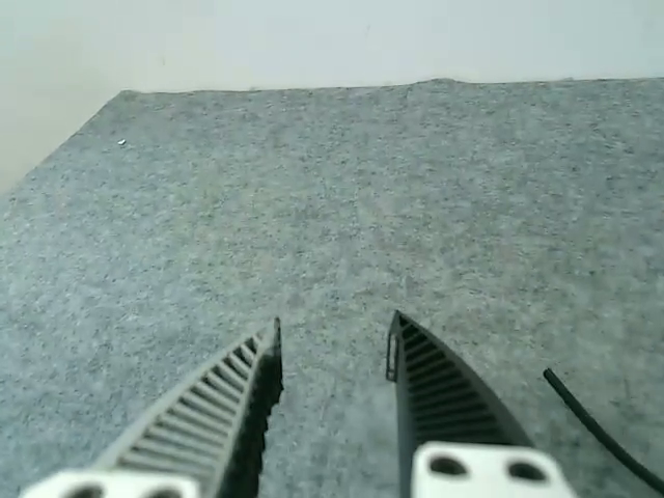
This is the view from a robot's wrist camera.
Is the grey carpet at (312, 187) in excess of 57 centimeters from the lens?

No

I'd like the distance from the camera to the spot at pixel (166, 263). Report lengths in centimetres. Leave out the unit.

32.2

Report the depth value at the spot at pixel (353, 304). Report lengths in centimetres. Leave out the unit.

26.7

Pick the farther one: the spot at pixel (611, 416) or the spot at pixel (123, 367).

spot at pixel (123, 367)

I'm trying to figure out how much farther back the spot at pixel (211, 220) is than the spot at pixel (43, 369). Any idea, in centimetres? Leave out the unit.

7.3

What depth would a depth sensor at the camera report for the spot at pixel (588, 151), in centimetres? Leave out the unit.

32.9

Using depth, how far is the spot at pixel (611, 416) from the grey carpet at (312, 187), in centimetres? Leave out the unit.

23.6

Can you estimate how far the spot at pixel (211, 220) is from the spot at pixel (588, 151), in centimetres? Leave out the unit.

27.4

